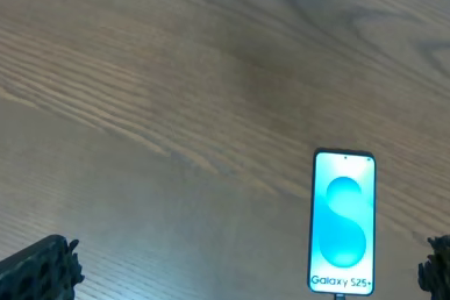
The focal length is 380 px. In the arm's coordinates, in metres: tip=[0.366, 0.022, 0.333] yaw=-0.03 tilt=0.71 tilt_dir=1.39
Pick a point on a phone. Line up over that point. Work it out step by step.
Phone: pixel (344, 169)
Spot straight below the gripper: (206, 228)
Error right in the picture ≈ 0.160 m
Error up in the picture ≈ 0.069 m
Picture right, in the arm's axes = (cos(yaw), sin(yaw)) = (cos(-0.03), sin(-0.03)) = (1.000, -0.030)
Picture up, in the arm's axes = (-sin(yaw), cos(yaw)) = (0.030, 1.000)
Move = error right × picture right + error up × picture up = 0.160 × (1.000, -0.030) + 0.069 × (0.030, 1.000) = (0.162, 0.064) m
New position = tip + move = (0.366, 0.022) + (0.162, 0.064) = (0.528, 0.086) m
Distance to move = √(0.162² + 0.064²) = 0.174 m
Lined up to begin with (within 0.02 m)? 0.174 ≥ 0.02, so no
